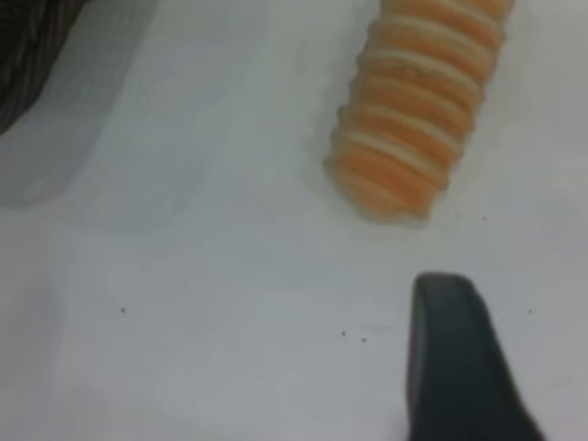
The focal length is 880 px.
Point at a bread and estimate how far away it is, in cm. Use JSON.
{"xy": [422, 99], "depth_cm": 41.0}
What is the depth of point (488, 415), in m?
0.089
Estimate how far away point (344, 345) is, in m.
0.415
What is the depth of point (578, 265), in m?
0.418
